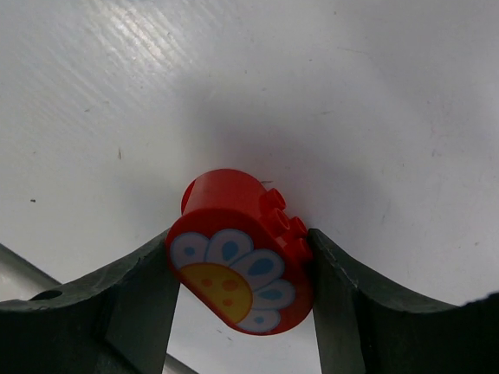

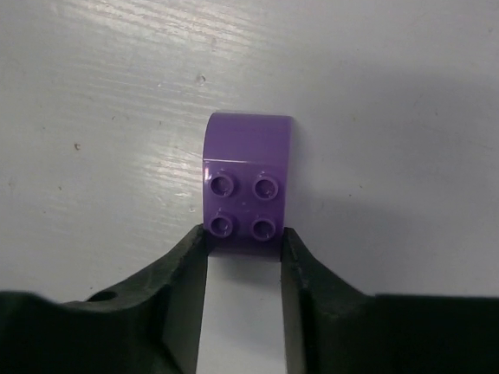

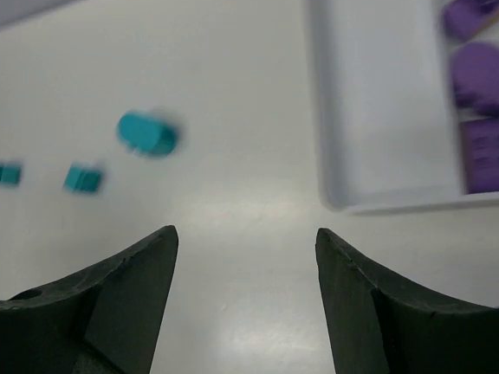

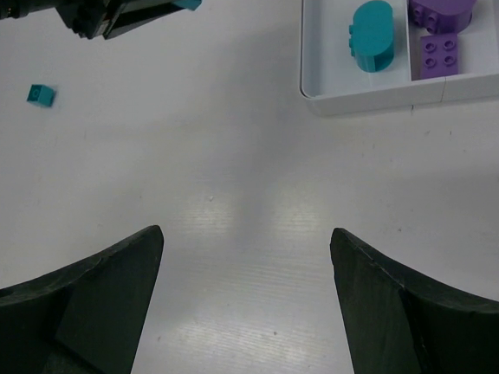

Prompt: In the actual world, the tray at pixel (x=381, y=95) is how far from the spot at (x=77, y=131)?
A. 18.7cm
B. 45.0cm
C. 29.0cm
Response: B

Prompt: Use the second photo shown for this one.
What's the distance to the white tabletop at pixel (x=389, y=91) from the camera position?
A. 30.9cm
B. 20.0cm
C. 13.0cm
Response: C

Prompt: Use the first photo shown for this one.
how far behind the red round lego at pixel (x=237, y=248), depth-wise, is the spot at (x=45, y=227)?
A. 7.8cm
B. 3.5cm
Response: B

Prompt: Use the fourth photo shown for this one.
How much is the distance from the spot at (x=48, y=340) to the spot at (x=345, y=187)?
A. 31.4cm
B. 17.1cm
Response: A

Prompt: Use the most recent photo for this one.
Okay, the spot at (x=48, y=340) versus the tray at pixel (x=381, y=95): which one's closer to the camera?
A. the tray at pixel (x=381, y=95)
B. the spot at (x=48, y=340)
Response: B

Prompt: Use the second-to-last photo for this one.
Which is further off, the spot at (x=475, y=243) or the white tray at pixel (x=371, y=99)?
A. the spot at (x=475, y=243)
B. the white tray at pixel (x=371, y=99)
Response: B

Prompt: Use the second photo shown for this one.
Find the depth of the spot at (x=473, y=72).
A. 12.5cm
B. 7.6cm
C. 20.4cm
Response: A

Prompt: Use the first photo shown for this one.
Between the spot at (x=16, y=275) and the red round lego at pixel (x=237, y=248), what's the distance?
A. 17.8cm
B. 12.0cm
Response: B

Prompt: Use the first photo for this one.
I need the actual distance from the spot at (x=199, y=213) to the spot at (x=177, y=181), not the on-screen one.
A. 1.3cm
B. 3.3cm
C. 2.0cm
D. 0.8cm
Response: B

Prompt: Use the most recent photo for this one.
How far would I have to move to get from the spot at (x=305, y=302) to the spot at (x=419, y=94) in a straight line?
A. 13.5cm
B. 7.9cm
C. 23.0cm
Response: C

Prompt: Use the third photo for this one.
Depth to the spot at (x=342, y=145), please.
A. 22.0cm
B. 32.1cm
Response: B

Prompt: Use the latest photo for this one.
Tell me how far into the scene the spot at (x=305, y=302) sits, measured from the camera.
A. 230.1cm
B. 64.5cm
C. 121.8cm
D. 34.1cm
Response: D

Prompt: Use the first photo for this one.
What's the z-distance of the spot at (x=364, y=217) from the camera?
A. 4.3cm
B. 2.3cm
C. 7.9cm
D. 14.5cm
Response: D

